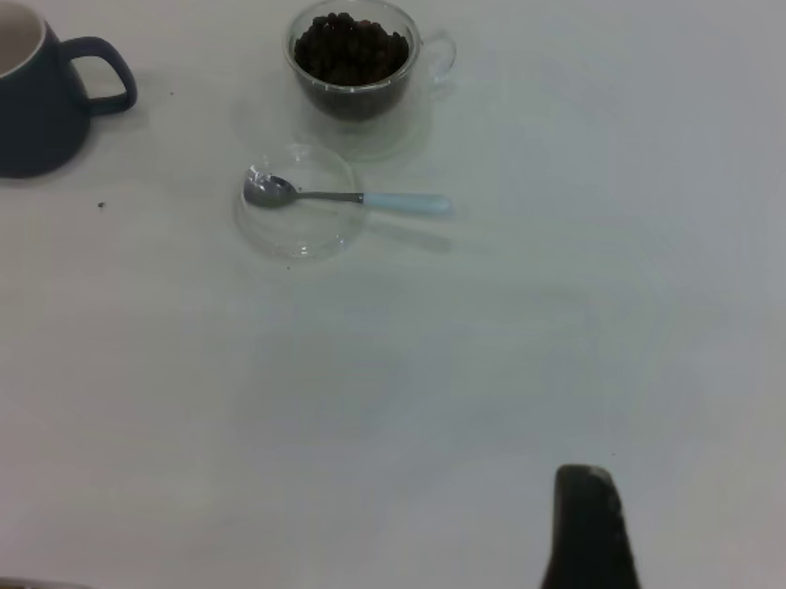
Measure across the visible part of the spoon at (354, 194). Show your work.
Physical size ~ 13.6 cm
Endpoints: (244, 190), (448, 199)
Size in the image = sqrt((448 - 244)**2 + (199 - 190)**2) = 204 px
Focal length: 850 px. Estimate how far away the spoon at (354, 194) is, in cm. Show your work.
Depth = focal length * physical size / size in the image = 850 * 13.6 / 204 = 56.7 cm
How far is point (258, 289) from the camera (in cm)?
53.2
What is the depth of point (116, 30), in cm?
64.3
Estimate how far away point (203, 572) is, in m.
0.44
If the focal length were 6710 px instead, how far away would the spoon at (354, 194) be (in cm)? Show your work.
Depth = focal length * physical size / size in the image = 6710 * 13.6 / 204 = 447.3 cm
